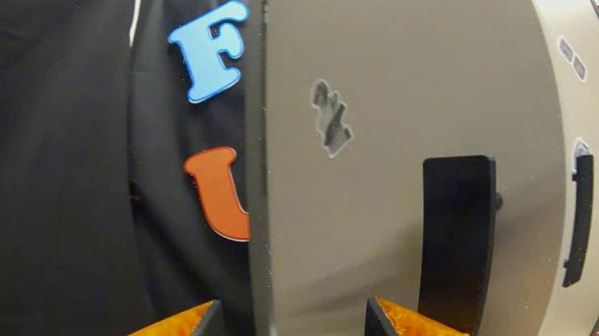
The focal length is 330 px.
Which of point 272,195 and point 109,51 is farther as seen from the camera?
point 109,51

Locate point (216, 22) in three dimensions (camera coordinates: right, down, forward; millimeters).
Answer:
(-248, -489, 852)

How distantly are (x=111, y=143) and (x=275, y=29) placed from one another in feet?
2.154

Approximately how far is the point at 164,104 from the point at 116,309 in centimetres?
67.4

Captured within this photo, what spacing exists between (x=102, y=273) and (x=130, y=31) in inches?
30.20

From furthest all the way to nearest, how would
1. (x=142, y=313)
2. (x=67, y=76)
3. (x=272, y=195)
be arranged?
(x=142, y=313)
(x=67, y=76)
(x=272, y=195)

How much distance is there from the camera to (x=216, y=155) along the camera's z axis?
898 mm

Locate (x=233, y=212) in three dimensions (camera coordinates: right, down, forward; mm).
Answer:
(-187, 142, 901)

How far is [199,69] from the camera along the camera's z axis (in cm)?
87.7

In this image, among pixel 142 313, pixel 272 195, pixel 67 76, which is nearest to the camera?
pixel 272 195

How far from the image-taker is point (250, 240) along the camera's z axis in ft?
1.013

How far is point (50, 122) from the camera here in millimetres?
562

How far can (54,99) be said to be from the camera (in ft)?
1.861

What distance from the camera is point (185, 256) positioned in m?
0.895

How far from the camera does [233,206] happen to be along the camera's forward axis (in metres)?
0.901

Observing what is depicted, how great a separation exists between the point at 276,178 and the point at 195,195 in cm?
67.5

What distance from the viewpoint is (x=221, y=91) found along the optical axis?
884 mm

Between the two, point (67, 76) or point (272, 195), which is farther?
point (67, 76)

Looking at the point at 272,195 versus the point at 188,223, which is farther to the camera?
the point at 188,223

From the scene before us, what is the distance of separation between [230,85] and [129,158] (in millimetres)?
382

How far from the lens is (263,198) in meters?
0.303

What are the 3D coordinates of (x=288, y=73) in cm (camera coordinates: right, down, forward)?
(-1.0, -9.9, 29.0)

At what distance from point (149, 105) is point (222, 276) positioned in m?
0.611
